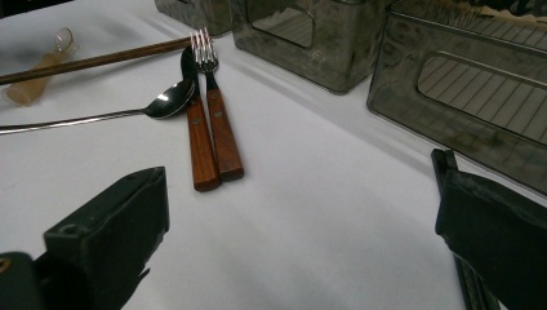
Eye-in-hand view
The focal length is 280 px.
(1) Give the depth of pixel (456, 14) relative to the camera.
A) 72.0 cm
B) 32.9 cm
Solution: B)
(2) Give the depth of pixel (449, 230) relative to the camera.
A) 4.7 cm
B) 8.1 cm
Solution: B)
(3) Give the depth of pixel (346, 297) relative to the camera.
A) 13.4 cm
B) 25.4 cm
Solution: A)
